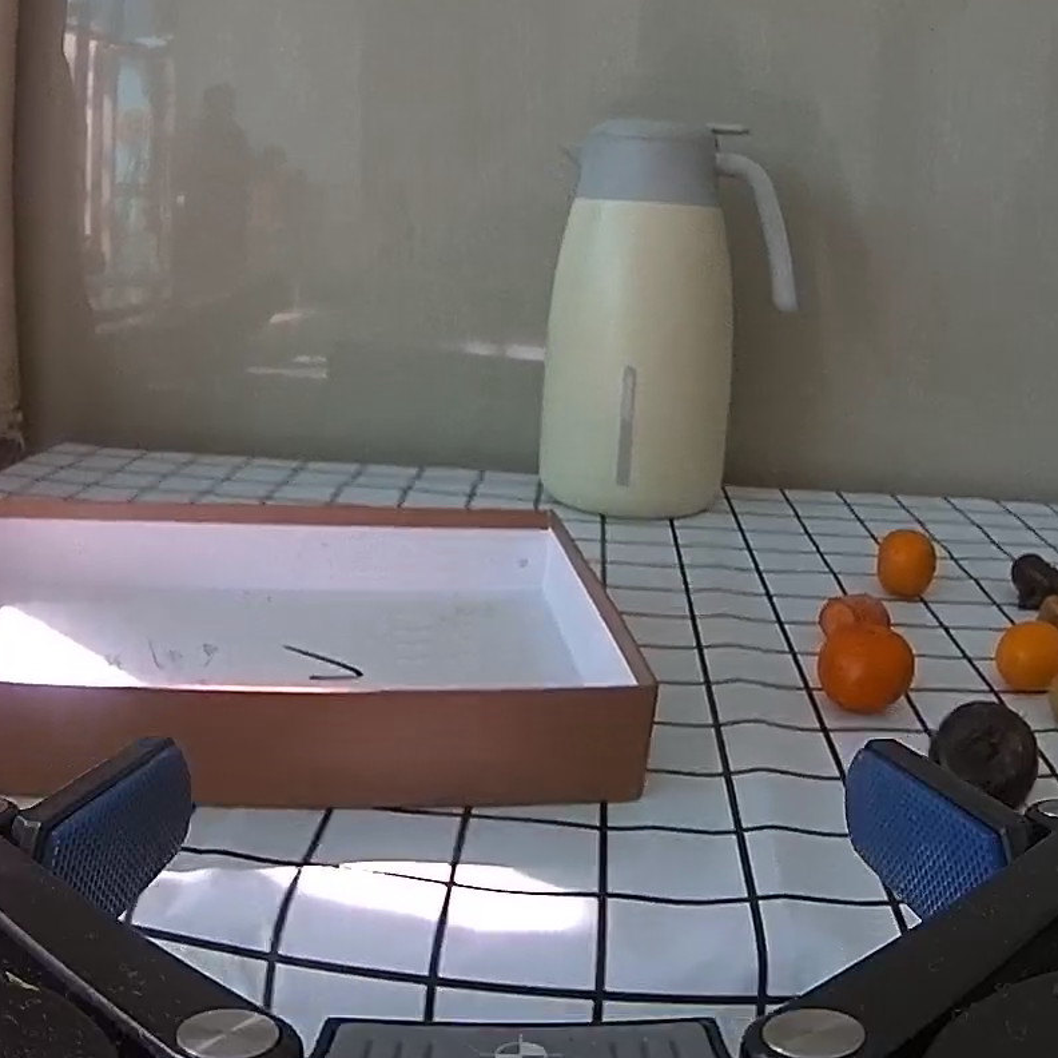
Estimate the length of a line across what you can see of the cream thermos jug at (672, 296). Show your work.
Physical span ≈ 26.8 cm
Endpoints: (651, 516), (690, 126)
Span in pixels = √((690 − 651)² + (516 − 126)²) = 392 px
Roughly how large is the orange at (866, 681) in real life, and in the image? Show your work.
Physical span ≈ 3.8 cm
Endpoints: (866, 625), (866, 712)
Span in pixels = 712 − 625 = 87 px
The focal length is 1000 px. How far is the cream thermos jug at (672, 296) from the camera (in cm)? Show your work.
Depth = focal length × physical span ÷ span in pixels = 1000 × 26.8 ÷ 392 = 68.4 cm
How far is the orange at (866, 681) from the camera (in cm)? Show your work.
Depth = focal length × physical span ÷ span in pixels = 1000 × 3.8 ÷ 87 = 43.7 cm
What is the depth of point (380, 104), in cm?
76.5
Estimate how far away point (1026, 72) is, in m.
0.709
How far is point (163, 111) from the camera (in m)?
0.779
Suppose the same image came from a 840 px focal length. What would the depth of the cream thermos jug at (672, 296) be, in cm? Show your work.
Depth = focal length × physical span ÷ span in pixels = 840 × 26.8 ÷ 392 = 57.4 cm
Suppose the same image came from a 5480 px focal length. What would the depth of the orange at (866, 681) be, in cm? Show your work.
Depth = focal length × physical span ÷ span in pixels = 5480 × 3.8 ÷ 87 = 239.4 cm
